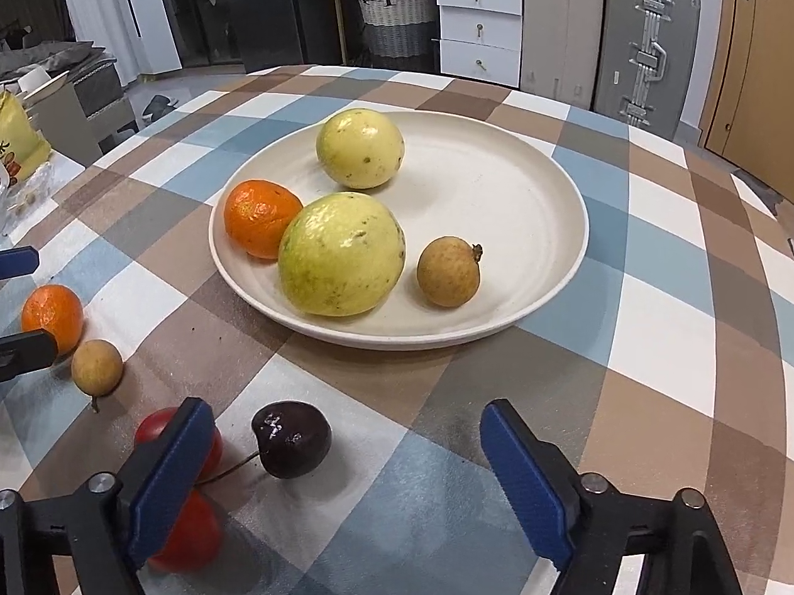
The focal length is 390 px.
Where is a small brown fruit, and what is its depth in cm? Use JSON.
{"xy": [447, 271], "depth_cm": 17.6}
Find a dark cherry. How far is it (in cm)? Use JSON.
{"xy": [292, 438], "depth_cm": 14.2}
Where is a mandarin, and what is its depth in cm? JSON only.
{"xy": [262, 218], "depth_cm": 20.6}
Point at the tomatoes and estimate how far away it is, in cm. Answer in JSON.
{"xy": [184, 528], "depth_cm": 11.4}
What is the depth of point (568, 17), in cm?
108.6
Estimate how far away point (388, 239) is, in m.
0.166
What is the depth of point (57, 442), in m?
0.171
